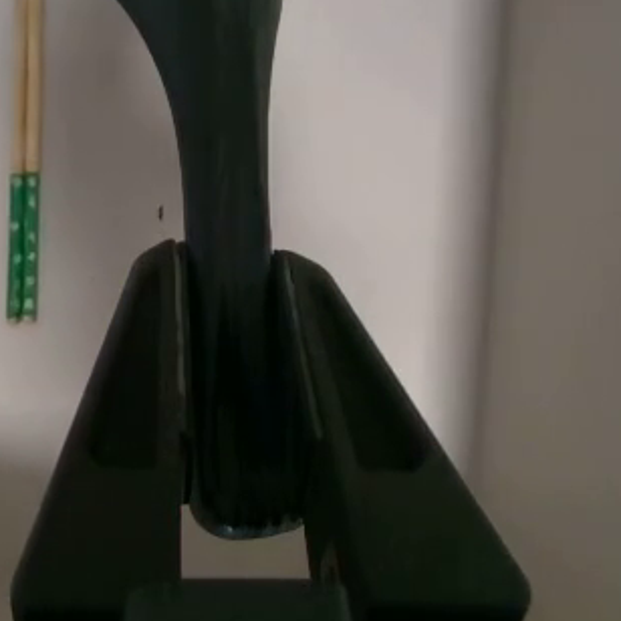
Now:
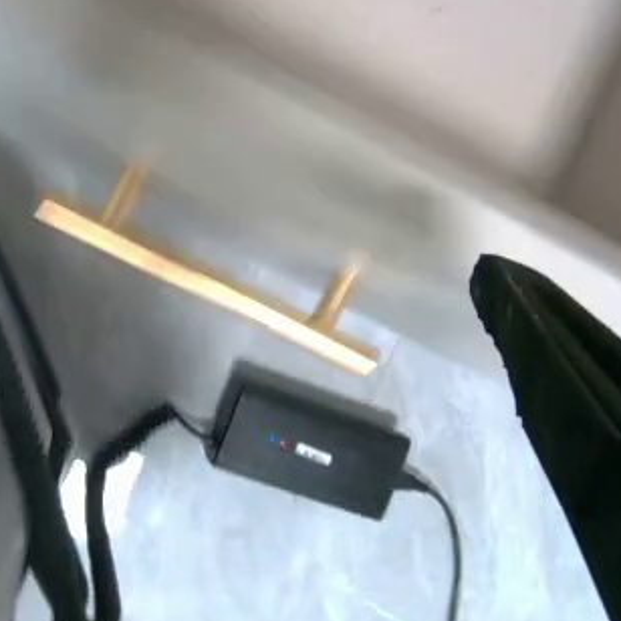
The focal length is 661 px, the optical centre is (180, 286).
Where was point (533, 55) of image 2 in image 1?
[408, 355]
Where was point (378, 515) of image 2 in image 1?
out of view
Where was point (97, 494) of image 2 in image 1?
out of view
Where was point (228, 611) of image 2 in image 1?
out of view
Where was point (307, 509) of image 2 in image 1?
out of view
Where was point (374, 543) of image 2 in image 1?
out of view
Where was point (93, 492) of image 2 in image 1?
out of view
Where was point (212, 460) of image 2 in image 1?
out of view
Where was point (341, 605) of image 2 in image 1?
out of view
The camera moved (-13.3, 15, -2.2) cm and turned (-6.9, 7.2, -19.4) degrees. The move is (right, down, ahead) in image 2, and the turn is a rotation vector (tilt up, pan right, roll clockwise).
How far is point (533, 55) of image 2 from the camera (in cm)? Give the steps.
In image 1: (408, 355)
Lens distortion: small
Corrected for the turn = (408, 355) rotated by (6.9, -7.2, 19.4) degrees = (297, 331)
Disparity in y = 331 - 55 = 276 px
Pixels from centre = 331 - 286 = 45 px
Depth = (focal length * move down - pixels from centre * move ahead) / disparity = (661 * 15 - 45 * (-2.2)) / 276 = (9915 - (-99)) / 276 = 10014 / 276 = 36.3 cm
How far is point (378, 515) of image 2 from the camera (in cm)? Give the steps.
In image 1: out of view, so can't triangulate
Depth ≈ 77.4 cm
